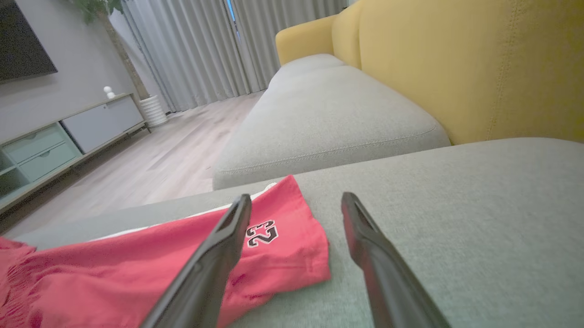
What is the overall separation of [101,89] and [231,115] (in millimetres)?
1542

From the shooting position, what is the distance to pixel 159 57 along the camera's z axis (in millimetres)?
3223

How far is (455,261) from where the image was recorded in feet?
0.56

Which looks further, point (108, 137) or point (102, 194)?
point (108, 137)

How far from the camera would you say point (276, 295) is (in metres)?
0.18

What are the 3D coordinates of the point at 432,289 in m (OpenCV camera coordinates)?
(0.099, 0.076, 0.157)

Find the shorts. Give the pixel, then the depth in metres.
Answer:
[136,274], 0.197 metres

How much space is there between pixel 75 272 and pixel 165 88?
3.99 m

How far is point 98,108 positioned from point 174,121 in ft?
3.27

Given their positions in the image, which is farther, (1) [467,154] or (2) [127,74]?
(2) [127,74]

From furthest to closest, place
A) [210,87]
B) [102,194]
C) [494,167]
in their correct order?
[210,87], [102,194], [494,167]

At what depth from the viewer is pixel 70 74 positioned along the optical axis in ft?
7.18

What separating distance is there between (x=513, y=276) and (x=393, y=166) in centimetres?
19.1

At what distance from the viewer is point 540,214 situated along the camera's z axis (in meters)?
0.19

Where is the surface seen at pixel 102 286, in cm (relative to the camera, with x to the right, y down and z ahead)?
(-15.0, 8.3, 17.2)

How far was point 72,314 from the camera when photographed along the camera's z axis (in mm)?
158

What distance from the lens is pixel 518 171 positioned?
0.814 feet

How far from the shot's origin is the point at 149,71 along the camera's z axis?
331.1 cm
